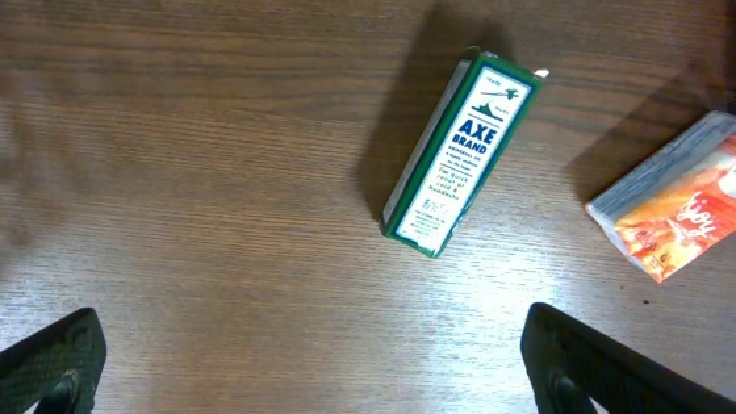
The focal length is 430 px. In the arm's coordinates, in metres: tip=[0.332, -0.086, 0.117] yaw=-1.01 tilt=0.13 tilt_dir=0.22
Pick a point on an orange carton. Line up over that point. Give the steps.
Orange carton: at (664, 212)
Going straight down, the gripper lands at: (304, 163)
Offset right in the picture ≈ 0.171 m
Offset up in the picture ≈ -0.016 m
Picture right, in the arm's axes = (cos(yaw), sin(yaw)) = (cos(-1.01), sin(-1.01)) = (0.532, -0.847)
Picture up, in the arm's axes = (-sin(yaw), cos(yaw)) = (0.847, 0.532)
Move = offset right × picture right + offset up × picture up = 0.171 × (0.532, -0.847) + (-0.016) × (0.847, 0.532) = (0.077, -0.153) m
Target = tip + move = (0.332, -0.086) + (0.077, -0.153) = (0.409, -0.239) m
Length of the move = √(0.077² + (-0.153)²) = 0.171 m
Lined up to begin with (within 0.02 m)? 0.171 ≥ 0.02, so no
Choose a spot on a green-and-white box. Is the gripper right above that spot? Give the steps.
Green-and-white box: at (492, 90)
Going straight down, the gripper lands at: (304, 163)
Offset right in the picture ≈ 0.079 m
Offset up in the picture ≈ 0.040 m
Picture right, in the arm's axes = (cos(yaw), sin(yaw)) = (cos(-1.01), sin(-1.01)) = (0.532, -0.847)
Picture up, in the arm's axes = (-sin(yaw), cos(yaw)) = (0.847, 0.532)
Move = offset right × picture right + offset up × picture up = 0.079 × (0.532, -0.847) + 0.040 × (0.847, 0.532) = (0.076, -0.046) m
Target = tip + move = (0.332, -0.086) + (0.076, -0.046) = (0.408, -0.132) m
Length of the move = √(0.076² + (-0.046)²) = 0.089 m
Lined up (within 0.02 m)? 0.089 ≥ 0.02, so no
